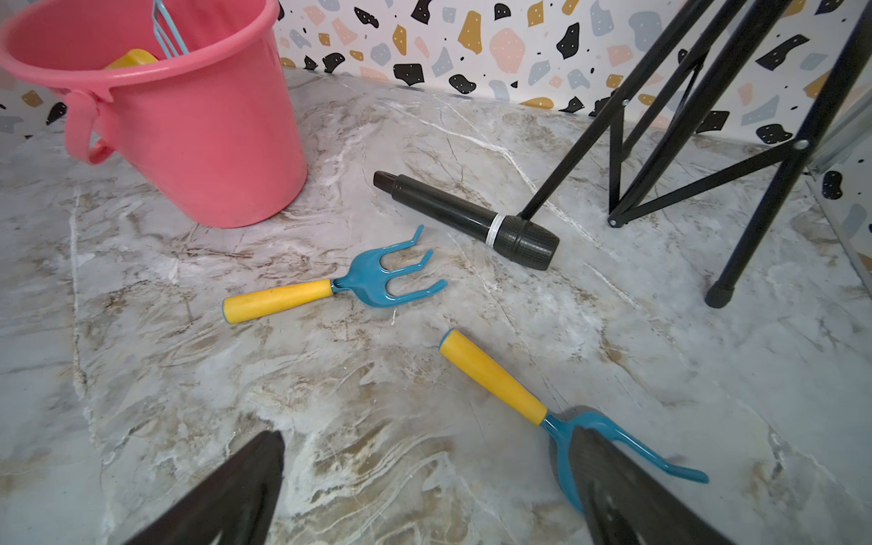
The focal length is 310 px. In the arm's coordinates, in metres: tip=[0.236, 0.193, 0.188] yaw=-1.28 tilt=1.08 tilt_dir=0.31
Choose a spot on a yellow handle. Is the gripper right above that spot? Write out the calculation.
Yellow handle: pixel (458, 349)
Where the gripper would land: (437, 479)
Error right in the image ~ 0.019 m
Error up in the image ~ 0.090 m
Image right, in the arm's axes = (cos(yaw), sin(yaw)) = (cos(-1.28), sin(-1.28)) = (0.287, -0.958)
Image up, in the arm's axes = (-sin(yaw), cos(yaw)) = (0.958, 0.287)
Move = error right * image right + error up * image up = 0.019 * (0.287, -0.958) + 0.090 * (0.958, 0.287) = (0.092, 0.008) m
New position = tip + move = (0.236, 0.193) + (0.092, 0.008) = (0.328, 0.201) m
Distance to move = sqrt(0.092**2 + 0.008**2) = 0.092 m
Lined up (within 0.02 m)? 0.092 >= 0.02, so no
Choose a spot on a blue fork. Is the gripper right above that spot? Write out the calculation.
Blue fork: pixel (368, 277)
Where the gripper would land: (437, 479)
Error right in the image ~ -0.073 m
Error up in the image ~ 0.168 m
Image right, in the arm's axes = (cos(yaw), sin(yaw)) = (cos(-1.28), sin(-1.28)) = (0.287, -0.958)
Image up, in the arm's axes = (-sin(yaw), cos(yaw)) = (0.958, 0.287)
Move = error right * image right + error up * image up = -0.073 * (0.287, -0.958) + 0.168 * (0.958, 0.287) = (0.140, 0.118) m
New position = tip + move = (0.236, 0.193) + (0.140, 0.118) = (0.376, 0.311) m
Distance to move = sqrt(0.140**2 + 0.118**2) = 0.183 m
Lined up (within 0.02 m)? 0.183 >= 0.02, so no
